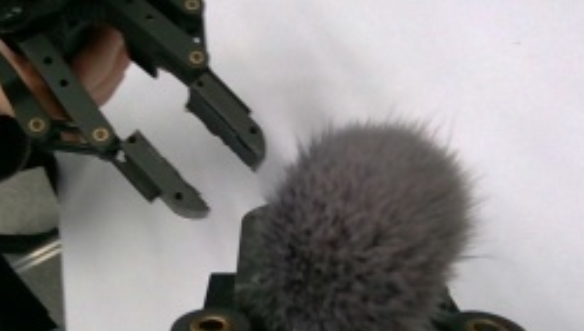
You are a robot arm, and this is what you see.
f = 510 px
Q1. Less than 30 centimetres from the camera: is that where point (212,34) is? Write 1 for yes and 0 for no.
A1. 0

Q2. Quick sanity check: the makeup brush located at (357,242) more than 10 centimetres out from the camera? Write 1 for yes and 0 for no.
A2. 0

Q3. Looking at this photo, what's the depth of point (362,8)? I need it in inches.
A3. 15.1 inches

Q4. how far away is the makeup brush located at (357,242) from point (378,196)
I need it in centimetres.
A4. 0.8 centimetres

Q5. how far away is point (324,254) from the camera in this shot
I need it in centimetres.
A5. 7.3 centimetres

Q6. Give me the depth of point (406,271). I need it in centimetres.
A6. 7.1 centimetres

